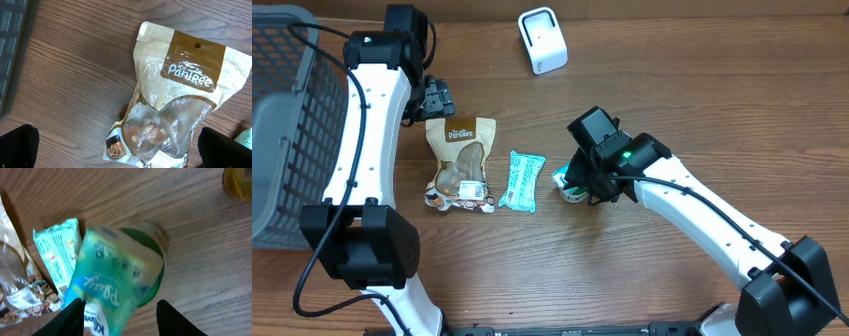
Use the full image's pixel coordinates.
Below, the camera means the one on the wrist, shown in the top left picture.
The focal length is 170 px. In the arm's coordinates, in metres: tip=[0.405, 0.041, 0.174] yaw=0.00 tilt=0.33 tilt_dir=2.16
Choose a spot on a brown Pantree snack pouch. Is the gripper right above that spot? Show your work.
Brown Pantree snack pouch: at (178, 100)
Where the gripper would land: (136, 79)
Gap right in the image ≈ 0.059 m
Gap up in the image ≈ -0.024 m
Image right, in the arm's axes = (cos(yaw), sin(yaw)) = (cos(0.00), sin(0.00)) = (1.000, 0.000)
Image up, in the arm's axes = (-sin(yaw), cos(yaw)) = (0.000, 1.000)
Move = gap right × image right + gap up × image up = 0.059 × (1.000, 0.000) + (-0.024) × (0.000, 1.000) = (0.059, -0.024) m
Target = tip + move = (0.405, 0.041) + (0.059, -0.024) = (0.464, 0.017) m
Length of the move = √(0.059² + (-0.024)²) = 0.064 m
Lined up (within 0.02 m)? 0.064 ≥ 0.02, so no
